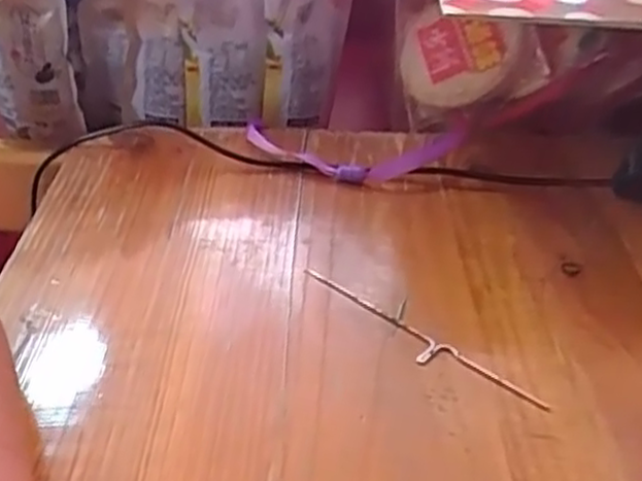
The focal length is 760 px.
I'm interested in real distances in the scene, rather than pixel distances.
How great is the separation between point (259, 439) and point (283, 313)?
7.4cm

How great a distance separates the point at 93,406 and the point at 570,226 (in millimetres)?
251

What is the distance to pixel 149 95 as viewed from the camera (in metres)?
0.545

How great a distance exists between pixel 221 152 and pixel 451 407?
22.0 cm

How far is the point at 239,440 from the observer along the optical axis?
0.268m

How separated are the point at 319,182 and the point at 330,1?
18.0 centimetres

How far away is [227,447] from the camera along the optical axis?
10.40 inches

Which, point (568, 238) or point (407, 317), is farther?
point (568, 238)

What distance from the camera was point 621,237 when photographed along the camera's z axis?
38.2cm

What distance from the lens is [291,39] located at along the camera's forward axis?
0.513 meters

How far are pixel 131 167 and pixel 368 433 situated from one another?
0.810 feet

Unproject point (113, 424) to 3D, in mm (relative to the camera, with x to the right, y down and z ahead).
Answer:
(-77, 68, 271)

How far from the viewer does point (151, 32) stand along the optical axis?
1.702ft

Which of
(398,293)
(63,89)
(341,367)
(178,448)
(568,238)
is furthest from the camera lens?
(63,89)

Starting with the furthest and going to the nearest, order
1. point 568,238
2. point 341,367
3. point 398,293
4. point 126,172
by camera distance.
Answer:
point 126,172, point 568,238, point 398,293, point 341,367

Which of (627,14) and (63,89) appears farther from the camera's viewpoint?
(63,89)

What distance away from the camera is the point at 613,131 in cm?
50.0

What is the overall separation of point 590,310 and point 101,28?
0.367m

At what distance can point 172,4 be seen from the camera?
50.7 centimetres

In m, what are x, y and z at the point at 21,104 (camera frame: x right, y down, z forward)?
(-0.218, -0.099, 0.541)

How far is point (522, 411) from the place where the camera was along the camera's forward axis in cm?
29.0

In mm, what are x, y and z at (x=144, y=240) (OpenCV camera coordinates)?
(-89, 0, 376)

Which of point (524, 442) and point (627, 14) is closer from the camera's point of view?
point (524, 442)
